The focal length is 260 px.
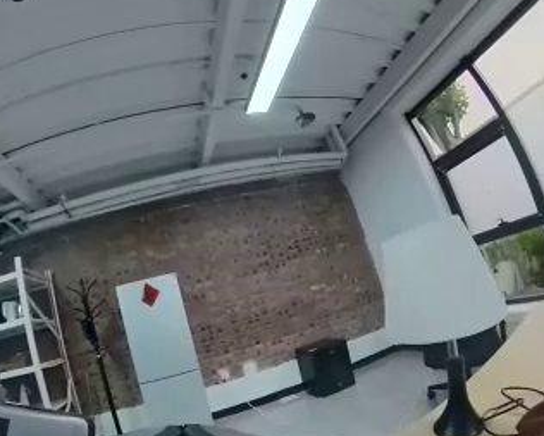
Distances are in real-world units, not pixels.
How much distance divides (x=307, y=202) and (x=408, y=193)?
121.7cm

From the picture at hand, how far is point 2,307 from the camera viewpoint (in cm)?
147.2

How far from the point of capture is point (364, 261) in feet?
11.76

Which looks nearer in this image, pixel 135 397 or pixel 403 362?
pixel 135 397

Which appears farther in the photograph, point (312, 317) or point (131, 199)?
point (312, 317)

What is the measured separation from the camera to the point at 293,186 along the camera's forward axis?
3632 mm

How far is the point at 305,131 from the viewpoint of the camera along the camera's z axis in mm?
3547

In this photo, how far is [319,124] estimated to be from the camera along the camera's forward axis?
3515 mm

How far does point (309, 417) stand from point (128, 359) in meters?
1.89

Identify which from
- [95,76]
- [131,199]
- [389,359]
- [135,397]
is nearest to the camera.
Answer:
[95,76]

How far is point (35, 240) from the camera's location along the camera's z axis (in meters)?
2.20

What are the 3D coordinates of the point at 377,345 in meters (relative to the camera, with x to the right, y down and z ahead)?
(1.463, 1.539, 3.200)

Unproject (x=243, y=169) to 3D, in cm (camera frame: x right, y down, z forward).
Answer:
(-30.8, -55.1, 307.3)

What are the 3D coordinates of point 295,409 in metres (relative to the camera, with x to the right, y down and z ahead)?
(0.340, 1.770, 2.124)

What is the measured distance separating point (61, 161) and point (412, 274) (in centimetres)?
285.3

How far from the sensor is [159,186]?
266.8cm

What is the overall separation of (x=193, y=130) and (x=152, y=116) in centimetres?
55.0

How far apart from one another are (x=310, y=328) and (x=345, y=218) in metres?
1.56

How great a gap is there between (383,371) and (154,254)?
9.525ft

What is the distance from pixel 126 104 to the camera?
199.9 centimetres

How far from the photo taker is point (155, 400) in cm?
157.5

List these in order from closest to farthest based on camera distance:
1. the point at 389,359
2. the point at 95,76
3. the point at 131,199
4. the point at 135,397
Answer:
the point at 95,76
the point at 135,397
the point at 131,199
the point at 389,359

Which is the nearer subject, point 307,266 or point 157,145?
point 157,145
